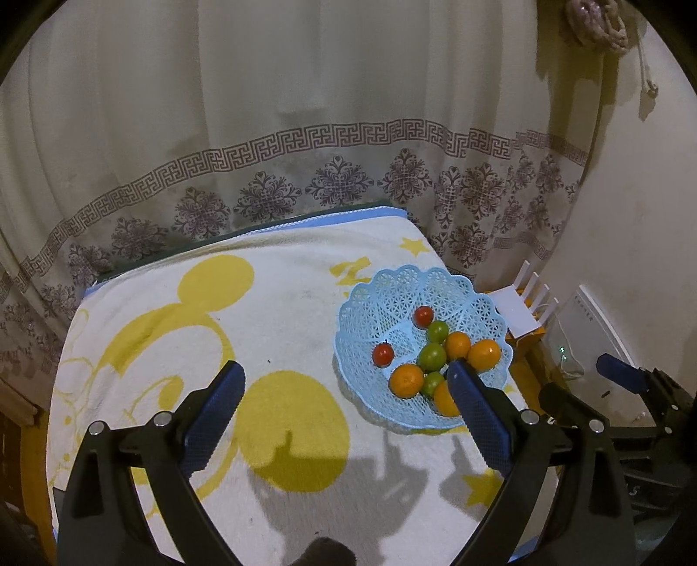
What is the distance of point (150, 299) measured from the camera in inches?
15.85

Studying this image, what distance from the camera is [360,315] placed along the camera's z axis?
33.5 cm

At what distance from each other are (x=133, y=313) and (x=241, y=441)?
31.9 centimetres

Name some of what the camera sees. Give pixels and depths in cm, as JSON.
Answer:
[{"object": "towel", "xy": [262, 305], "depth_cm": 39.4}]

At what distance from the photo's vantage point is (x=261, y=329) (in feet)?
1.198

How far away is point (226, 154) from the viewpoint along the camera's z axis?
1.341 feet

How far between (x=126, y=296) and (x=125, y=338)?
112 millimetres

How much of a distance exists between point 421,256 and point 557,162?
0.652m

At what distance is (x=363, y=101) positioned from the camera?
1.350 ft

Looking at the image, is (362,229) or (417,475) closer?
(417,475)

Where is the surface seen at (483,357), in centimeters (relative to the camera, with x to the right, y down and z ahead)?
(15.9, 8.1, 27.2)

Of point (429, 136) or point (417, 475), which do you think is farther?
point (429, 136)

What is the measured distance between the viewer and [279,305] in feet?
1.284

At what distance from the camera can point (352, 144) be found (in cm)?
47.3

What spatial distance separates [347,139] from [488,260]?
2.177 ft

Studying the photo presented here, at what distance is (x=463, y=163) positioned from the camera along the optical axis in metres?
0.441

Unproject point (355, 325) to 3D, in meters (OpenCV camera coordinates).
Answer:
(0.012, 0.047, 0.326)

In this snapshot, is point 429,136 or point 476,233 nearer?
point 429,136
